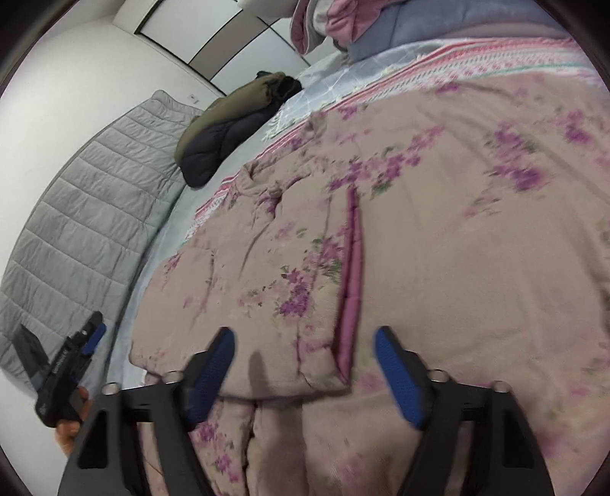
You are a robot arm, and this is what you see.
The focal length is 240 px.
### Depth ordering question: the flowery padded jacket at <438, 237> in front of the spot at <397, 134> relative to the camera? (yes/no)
yes

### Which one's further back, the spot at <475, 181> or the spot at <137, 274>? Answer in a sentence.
That's the spot at <137, 274>.

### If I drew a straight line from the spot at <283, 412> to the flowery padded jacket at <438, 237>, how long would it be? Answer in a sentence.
That's roughly 151 mm.

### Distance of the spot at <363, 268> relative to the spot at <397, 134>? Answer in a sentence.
I'd say 149 mm.

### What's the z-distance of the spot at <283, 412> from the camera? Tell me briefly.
Estimated at 133 mm.

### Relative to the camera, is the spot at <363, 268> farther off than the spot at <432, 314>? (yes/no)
yes

